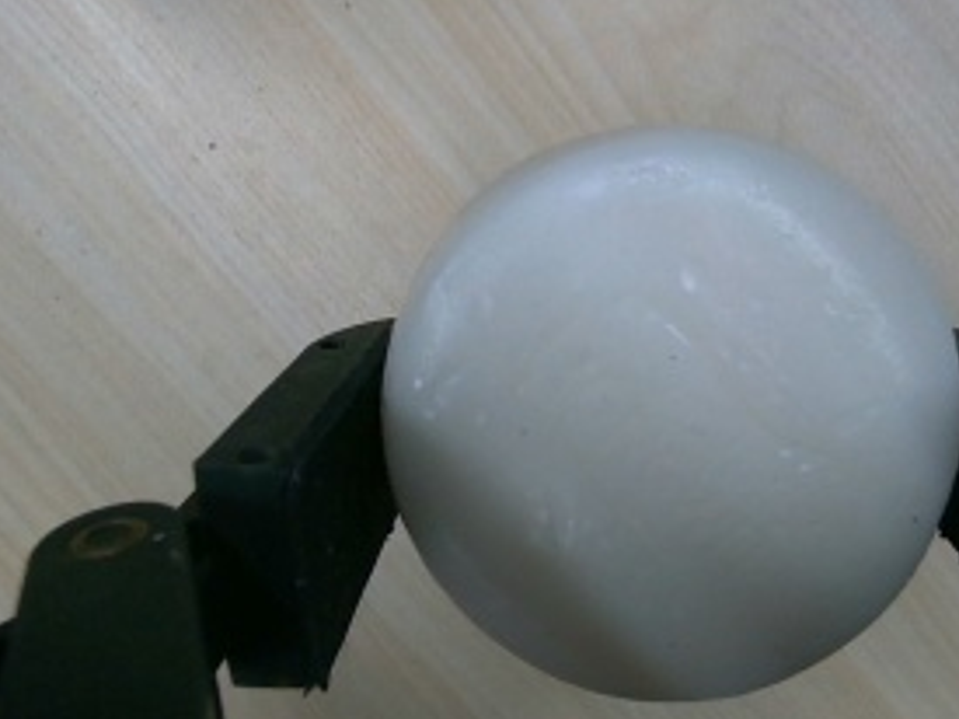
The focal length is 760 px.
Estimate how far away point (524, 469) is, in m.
0.08
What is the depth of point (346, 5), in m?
0.16
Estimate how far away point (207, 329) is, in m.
0.17
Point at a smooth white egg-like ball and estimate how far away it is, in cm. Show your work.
Position in the image: (671, 392)
Endpoints: (673, 130), (673, 696)
Span in pixels = 696 - 130 = 566 px
Real span ≈ 6.0 cm
Distance from the camera = focal length * real span / span in pixels = 760 * 6.0 / 566 = 8.1 cm
